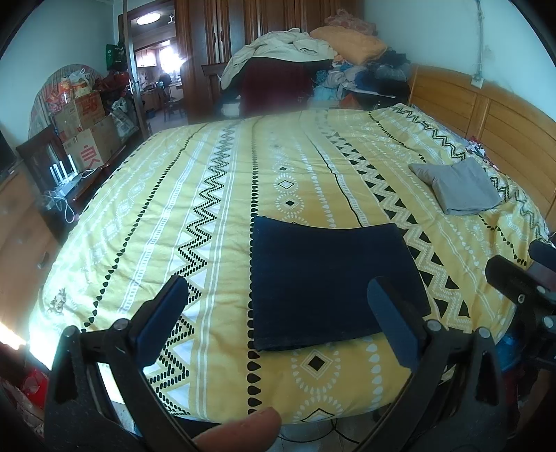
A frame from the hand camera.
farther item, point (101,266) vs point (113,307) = point (101,266)
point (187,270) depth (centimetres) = 40.3
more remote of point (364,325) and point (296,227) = point (296,227)
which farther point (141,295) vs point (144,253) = point (144,253)
